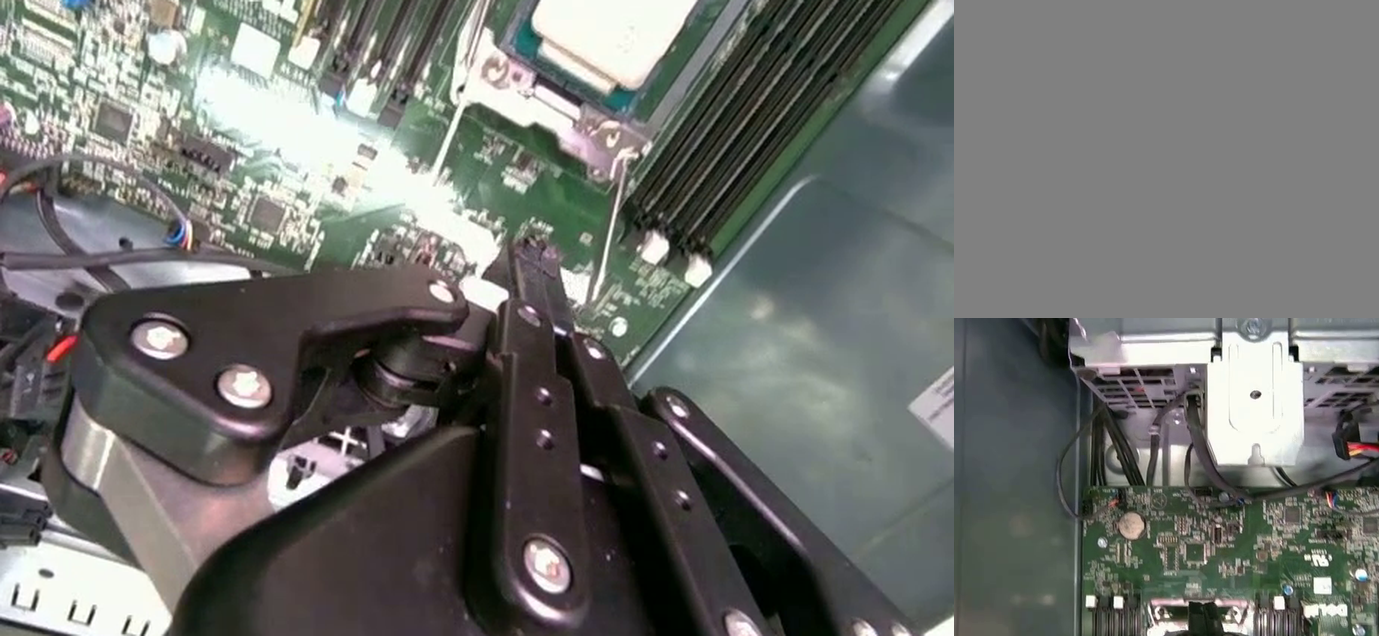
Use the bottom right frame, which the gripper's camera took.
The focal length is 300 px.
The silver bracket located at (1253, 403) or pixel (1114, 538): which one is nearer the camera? the silver bracket located at (1253, 403)
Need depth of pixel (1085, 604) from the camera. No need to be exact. 23 cm
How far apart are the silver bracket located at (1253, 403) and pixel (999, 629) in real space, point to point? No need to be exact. 16 cm
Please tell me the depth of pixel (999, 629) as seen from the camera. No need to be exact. 14 cm
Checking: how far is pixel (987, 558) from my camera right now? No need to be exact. 13 cm
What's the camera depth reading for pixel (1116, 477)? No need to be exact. 25 cm
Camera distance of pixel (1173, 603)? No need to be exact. 23 cm
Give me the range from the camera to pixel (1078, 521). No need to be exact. 23 cm
